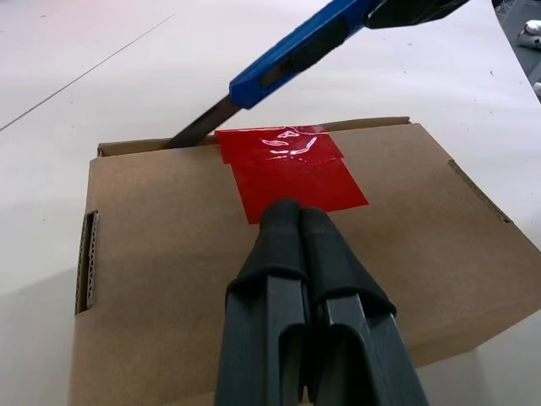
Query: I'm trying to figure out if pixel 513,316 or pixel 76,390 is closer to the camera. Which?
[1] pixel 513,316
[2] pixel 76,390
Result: 2
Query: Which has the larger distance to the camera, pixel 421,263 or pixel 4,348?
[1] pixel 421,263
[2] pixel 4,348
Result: 2
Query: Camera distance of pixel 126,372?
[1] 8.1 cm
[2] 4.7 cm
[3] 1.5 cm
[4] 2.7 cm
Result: 1
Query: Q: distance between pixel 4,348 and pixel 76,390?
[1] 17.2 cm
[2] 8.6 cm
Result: 2
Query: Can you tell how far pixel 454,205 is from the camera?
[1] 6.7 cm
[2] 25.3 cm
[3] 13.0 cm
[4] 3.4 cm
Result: 3
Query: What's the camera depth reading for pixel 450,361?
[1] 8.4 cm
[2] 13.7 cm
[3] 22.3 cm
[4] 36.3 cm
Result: 2
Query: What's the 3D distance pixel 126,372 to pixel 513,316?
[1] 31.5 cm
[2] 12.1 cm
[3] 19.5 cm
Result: 2
